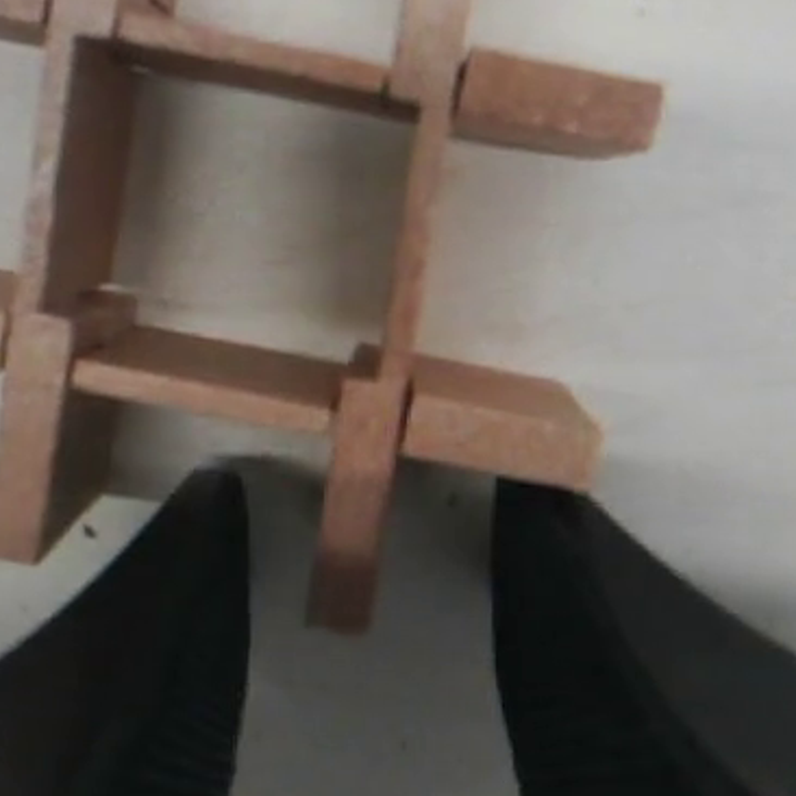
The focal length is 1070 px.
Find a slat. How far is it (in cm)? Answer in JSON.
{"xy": [153, 366], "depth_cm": 10.7}
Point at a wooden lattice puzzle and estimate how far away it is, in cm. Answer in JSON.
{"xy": [53, 325], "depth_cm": 10.1}
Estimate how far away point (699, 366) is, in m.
0.12
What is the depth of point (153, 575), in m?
0.09
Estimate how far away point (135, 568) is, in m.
0.09
